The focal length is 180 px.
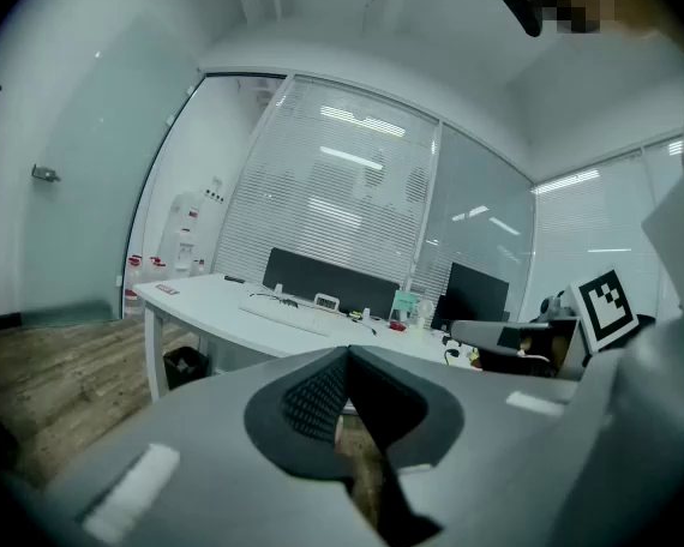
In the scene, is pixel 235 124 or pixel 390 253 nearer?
pixel 390 253

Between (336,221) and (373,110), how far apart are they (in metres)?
0.971

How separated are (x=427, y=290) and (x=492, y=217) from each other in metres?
0.899

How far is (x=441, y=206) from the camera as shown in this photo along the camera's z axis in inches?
45.52

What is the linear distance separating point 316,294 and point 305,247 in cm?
29.1

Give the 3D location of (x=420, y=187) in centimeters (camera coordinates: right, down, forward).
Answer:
(56.1, -61.2, 114.1)

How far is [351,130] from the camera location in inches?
42.18

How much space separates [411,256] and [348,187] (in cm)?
61.3

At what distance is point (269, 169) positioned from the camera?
1032 mm

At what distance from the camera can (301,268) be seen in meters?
1.033

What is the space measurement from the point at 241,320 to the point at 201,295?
0.238 meters

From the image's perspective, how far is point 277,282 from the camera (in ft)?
3.374

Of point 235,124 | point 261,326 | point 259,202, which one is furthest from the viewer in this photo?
point 235,124

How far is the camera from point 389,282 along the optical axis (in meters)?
1.085

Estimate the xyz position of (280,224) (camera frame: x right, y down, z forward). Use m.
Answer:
(-0.382, -0.295, 1.061)

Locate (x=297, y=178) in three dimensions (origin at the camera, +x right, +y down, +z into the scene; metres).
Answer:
(-0.294, -0.608, 1.055)

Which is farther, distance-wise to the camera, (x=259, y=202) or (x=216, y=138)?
(x=216, y=138)

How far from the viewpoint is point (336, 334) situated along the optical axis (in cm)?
71.6

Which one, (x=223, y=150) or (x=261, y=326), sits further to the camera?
(x=223, y=150)

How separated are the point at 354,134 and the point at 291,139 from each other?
450 millimetres

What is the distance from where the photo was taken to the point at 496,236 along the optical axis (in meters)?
1.215

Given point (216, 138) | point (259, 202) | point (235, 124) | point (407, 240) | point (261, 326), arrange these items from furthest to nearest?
point (235, 124), point (216, 138), point (407, 240), point (259, 202), point (261, 326)

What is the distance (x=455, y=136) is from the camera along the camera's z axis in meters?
1.144
